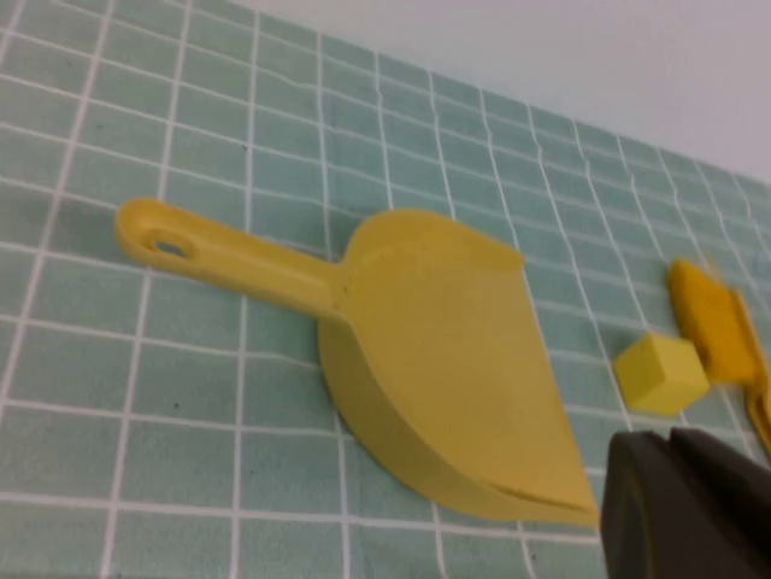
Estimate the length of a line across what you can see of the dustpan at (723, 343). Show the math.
Actual size ≈ 16.2 cm
Endpoints: (691, 264), (766, 450)
Size in the image = √((766 - 691)² + (450 - 264)²) = 201 px
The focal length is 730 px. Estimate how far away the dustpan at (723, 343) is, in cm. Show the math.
Depth = focal length × actual size / size in the image = 730 × 16.2 / 201 = 58.8 cm
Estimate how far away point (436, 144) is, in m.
0.59
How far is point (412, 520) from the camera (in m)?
0.36
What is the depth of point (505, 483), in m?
0.39
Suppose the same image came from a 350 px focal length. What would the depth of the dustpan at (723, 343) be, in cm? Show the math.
Depth = focal length × actual size / size in the image = 350 × 16.2 / 201 = 28.2 cm
